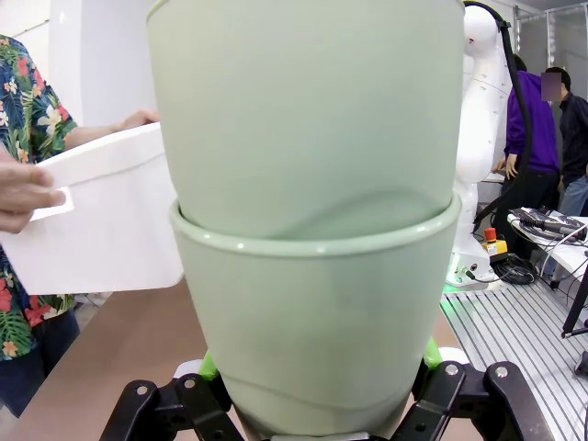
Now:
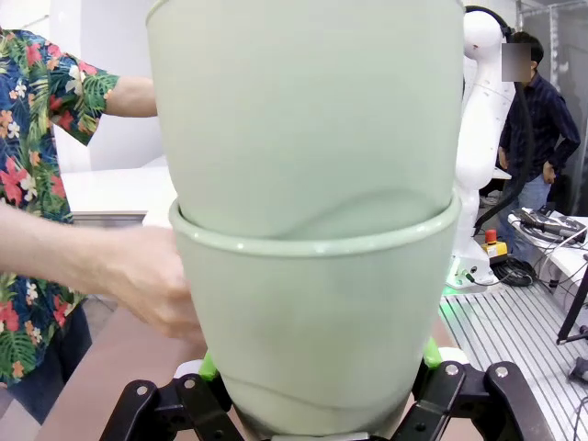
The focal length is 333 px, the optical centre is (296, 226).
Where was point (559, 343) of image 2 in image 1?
[564, 336]
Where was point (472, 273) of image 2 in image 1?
[473, 270]
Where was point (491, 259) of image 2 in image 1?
[492, 257]
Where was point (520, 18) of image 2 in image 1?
[517, 24]
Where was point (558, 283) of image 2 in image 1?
[559, 281]
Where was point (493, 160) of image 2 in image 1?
[491, 155]
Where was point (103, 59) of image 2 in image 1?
[102, 62]
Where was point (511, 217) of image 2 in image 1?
[510, 216]
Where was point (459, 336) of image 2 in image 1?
[461, 333]
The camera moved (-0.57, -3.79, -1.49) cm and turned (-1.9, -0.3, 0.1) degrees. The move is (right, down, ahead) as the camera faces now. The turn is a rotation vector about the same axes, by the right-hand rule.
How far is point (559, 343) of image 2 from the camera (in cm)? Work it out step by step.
Same point in image 1: (564, 336)
Lens distortion: too large to triangulate
Depth by eye ≈ 49.7 cm
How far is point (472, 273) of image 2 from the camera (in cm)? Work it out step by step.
Same point in image 1: (473, 270)
Lens distortion: too large to triangulate
Depth by eye ≈ 85.7 cm
